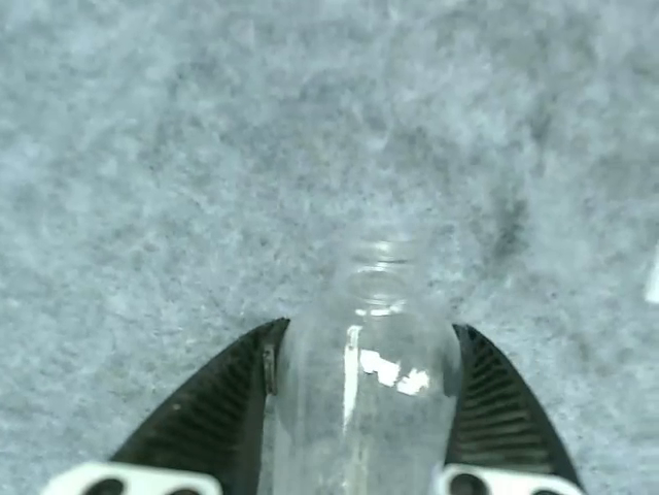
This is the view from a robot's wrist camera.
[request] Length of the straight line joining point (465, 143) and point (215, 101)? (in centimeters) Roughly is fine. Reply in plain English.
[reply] The Euclidean distance from point (465, 143) to point (215, 101) measures 6 centimeters.
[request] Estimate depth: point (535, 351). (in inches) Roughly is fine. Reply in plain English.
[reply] In camera coordinates, point (535, 351) has a depth of 5 inches.
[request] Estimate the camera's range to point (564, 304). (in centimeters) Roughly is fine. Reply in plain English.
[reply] The range from the camera to point (564, 304) is 12 centimeters.
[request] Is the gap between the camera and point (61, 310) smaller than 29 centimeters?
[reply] yep
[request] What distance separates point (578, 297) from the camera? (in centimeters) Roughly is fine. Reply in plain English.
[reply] The camera sees point (578, 297) at a depth of 12 centimeters.
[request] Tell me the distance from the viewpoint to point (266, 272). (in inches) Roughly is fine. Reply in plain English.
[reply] The estimated depth of point (266, 272) from the camera is 5 inches.
